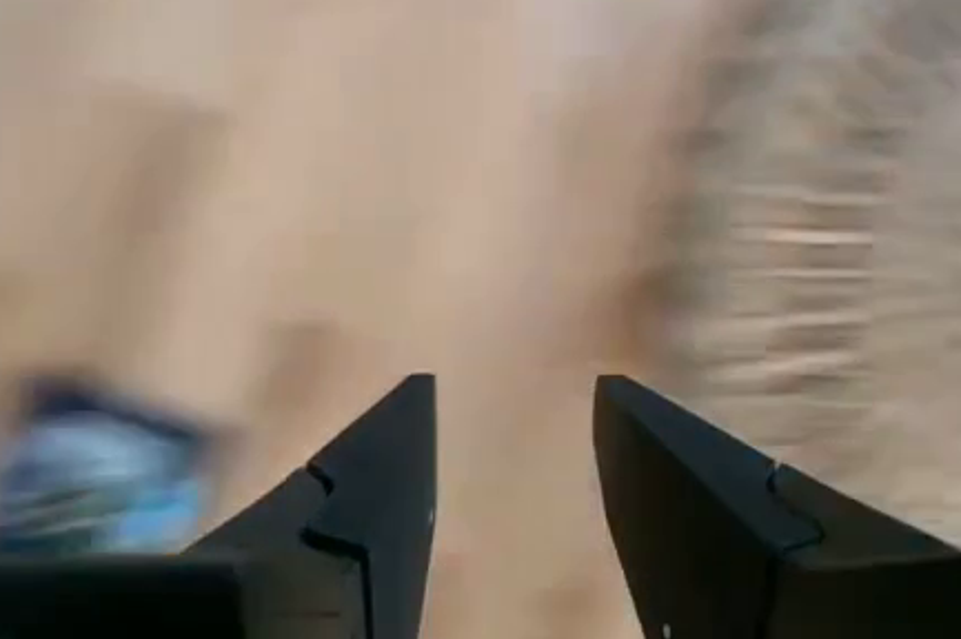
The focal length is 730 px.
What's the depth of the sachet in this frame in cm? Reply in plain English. Close to 22.7 centimeters.
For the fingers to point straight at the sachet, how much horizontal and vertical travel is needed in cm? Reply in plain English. 12.6 centimeters to the left and 8.1 centimeters down.
